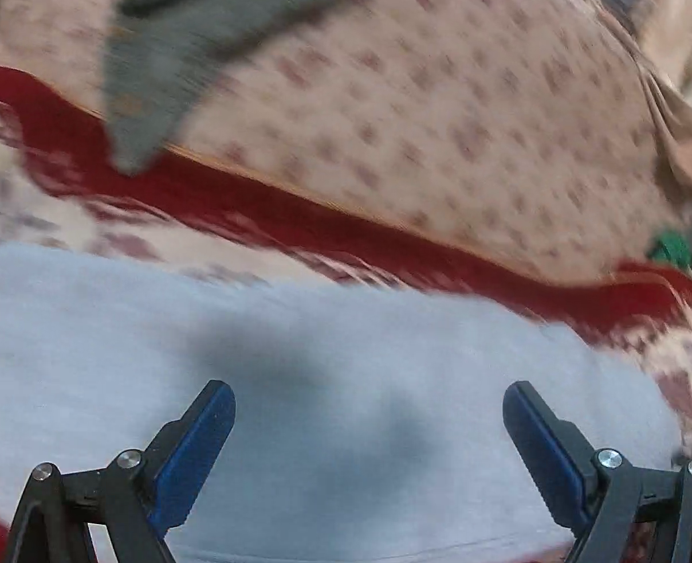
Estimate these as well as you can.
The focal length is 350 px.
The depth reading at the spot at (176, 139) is 38.1 centimeters.
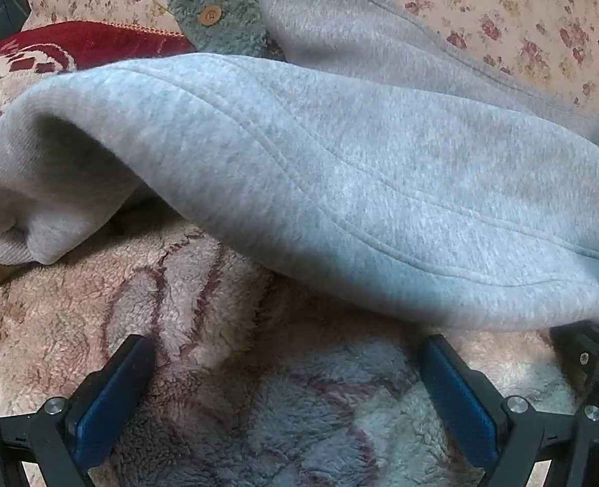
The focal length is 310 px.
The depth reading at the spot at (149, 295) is 12.0 centimeters.
